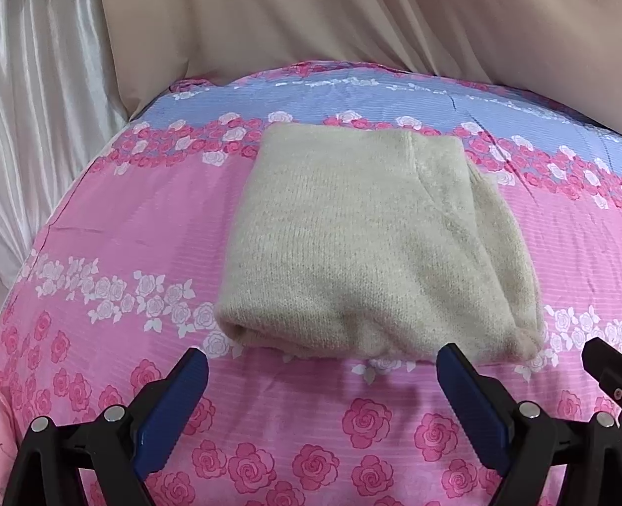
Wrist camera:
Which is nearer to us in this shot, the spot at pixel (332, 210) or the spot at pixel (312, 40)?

the spot at pixel (332, 210)

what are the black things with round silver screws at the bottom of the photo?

gripper fingers

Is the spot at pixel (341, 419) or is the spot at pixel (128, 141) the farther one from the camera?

the spot at pixel (128, 141)

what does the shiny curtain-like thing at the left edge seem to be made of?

it looks like a smooth, satiny fabric.

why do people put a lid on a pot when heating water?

it keeps the heat in so the water boils faster.

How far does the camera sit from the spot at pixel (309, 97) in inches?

18.0 in

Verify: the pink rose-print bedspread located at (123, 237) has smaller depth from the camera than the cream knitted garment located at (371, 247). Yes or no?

no

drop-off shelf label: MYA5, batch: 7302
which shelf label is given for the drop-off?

MYA5

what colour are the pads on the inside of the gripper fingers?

the pads are dark blue.

